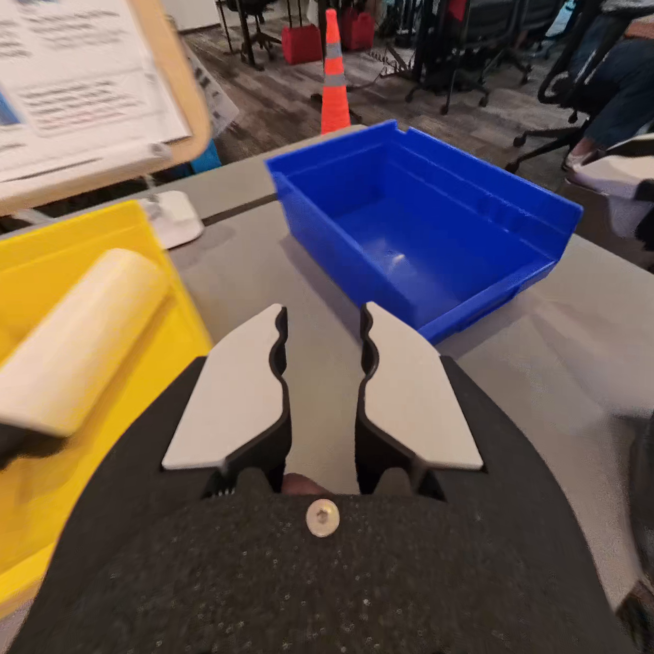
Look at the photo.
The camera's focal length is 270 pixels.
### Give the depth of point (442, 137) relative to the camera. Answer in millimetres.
Depth: 2071 mm.

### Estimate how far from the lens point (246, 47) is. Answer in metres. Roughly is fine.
That's 3.34 m.

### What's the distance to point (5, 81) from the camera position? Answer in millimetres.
Depth: 259 mm.

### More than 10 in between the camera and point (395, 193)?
yep

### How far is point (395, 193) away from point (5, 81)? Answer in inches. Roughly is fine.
roughly 18 in

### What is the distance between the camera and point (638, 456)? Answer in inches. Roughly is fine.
Close to 9 in.

